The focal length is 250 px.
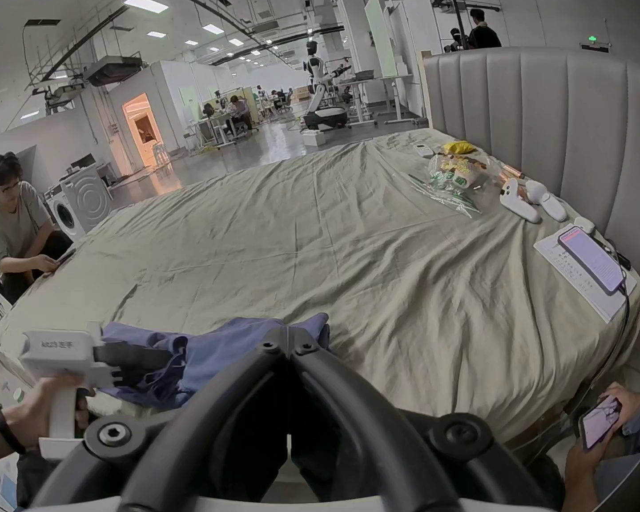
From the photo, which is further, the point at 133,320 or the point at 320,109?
the point at 320,109

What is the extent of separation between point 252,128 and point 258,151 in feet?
8.187

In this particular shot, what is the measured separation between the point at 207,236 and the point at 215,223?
0.223 feet

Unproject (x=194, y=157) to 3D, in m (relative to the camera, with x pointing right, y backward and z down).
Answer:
(-2.926, -5.064, -2.272)

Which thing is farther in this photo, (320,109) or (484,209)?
(320,109)

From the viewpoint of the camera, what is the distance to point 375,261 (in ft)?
1.476

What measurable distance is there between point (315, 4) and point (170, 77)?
477.6 centimetres

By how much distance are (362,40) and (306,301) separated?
20.135 ft

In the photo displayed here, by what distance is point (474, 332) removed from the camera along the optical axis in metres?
0.295

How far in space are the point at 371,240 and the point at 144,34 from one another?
9.002 m

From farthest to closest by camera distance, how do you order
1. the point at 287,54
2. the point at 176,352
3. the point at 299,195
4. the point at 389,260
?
the point at 287,54, the point at 299,195, the point at 389,260, the point at 176,352

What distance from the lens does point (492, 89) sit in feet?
1.735

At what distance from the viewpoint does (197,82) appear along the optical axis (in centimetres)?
563.0

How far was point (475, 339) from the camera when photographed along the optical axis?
0.287 meters

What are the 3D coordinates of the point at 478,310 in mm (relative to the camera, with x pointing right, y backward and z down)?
(228, -317, 84)

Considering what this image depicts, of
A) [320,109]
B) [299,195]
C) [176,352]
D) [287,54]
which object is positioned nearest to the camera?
[176,352]

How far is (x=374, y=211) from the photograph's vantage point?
1.897 feet

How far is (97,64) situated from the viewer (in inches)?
129.14

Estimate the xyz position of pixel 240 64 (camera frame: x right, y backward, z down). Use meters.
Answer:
(-2.220, -5.677, -5.589)

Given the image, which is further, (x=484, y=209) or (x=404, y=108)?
(x=404, y=108)

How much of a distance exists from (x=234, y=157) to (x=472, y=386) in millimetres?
4355

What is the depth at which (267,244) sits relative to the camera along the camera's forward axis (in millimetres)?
565

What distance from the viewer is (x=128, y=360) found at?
0.265 metres
